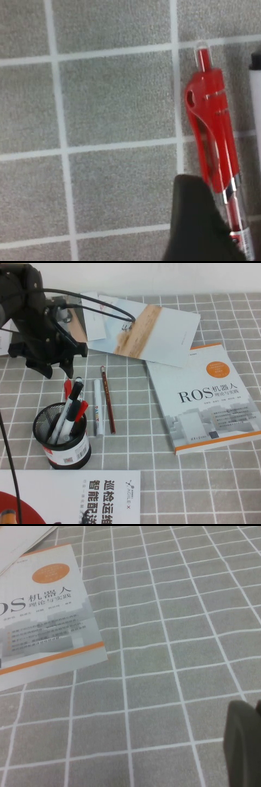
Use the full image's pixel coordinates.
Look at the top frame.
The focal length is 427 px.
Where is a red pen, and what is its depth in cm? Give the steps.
Pixel: (212, 129)
Edges: (199, 158), (236, 151)
Size in pixels = sqrt((236 - 199)^2 + (158 - 151)^2) = 38 px
Actual size: about 1.5 cm
Distance from the camera = focal length * actual size / size in pixels = 427 * 1.5 / 38 = 16.9 cm
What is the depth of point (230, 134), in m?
0.167
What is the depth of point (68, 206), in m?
0.179
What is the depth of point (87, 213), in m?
0.180
